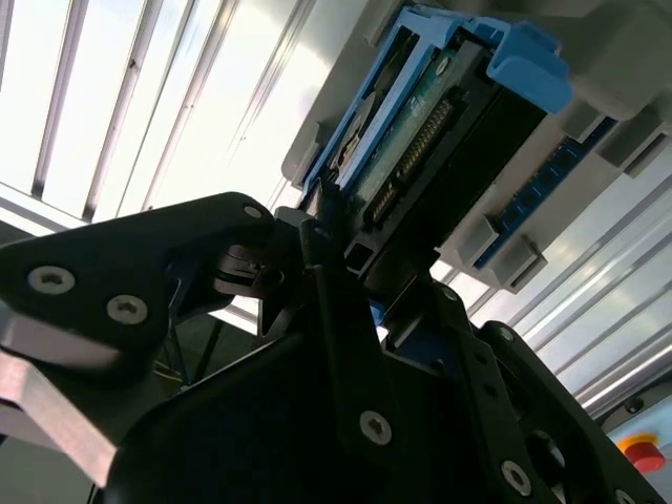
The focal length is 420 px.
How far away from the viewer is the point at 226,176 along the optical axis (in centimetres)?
31.2

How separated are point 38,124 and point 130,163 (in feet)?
0.22

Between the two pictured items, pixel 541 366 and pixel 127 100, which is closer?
pixel 541 366

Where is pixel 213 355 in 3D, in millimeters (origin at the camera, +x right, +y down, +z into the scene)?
(-429, 376, 1484)

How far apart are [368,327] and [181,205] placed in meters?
0.05

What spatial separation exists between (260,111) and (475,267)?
0.19 m

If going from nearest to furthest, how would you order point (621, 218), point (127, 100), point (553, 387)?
point (553, 387), point (127, 100), point (621, 218)

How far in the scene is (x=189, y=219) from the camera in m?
0.10

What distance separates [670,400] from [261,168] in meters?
0.41

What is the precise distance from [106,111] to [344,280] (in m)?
0.27

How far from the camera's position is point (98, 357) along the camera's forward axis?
0.06m

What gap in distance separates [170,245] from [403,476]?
0.06 metres

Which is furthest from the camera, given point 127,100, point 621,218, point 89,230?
point 621,218

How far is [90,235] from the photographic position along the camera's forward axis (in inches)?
3.07

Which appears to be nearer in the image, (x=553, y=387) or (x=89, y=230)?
(x=89, y=230)

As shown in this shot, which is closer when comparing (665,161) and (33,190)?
(665,161)

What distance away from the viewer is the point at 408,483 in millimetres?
65

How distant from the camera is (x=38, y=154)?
1.012ft

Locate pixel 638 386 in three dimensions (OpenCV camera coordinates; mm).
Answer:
(299, 134, 404)

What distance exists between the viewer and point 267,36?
0.854ft

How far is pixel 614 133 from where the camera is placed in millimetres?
275

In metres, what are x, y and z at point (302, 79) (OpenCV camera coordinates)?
(-0.020, -0.112, 0.273)

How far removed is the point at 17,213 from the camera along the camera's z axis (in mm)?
333
